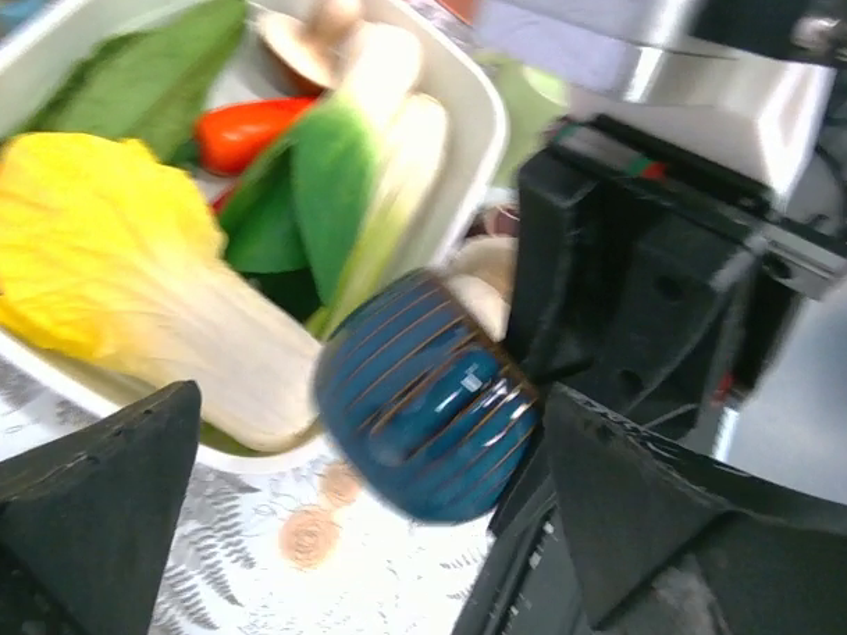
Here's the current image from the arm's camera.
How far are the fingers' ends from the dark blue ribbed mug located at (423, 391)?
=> Around 3.0 cm to the dark blue ribbed mug located at (423, 391).
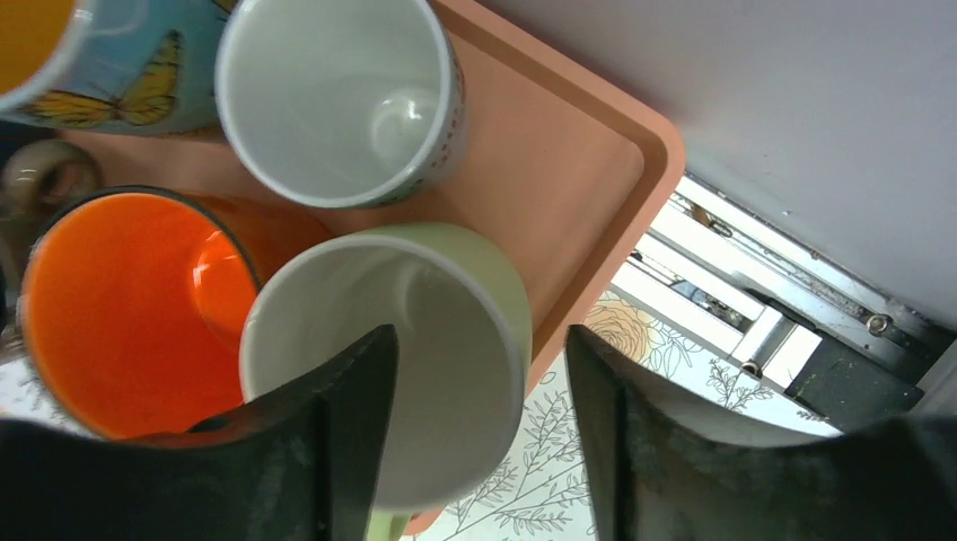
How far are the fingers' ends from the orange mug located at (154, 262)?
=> Around 14.9 cm to the orange mug located at (154, 262).
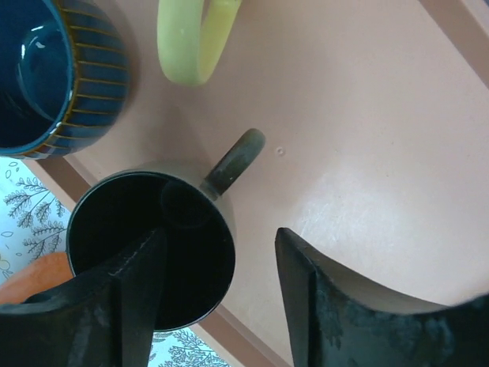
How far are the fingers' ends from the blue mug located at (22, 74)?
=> Around 15.3 cm to the blue mug located at (22, 74).
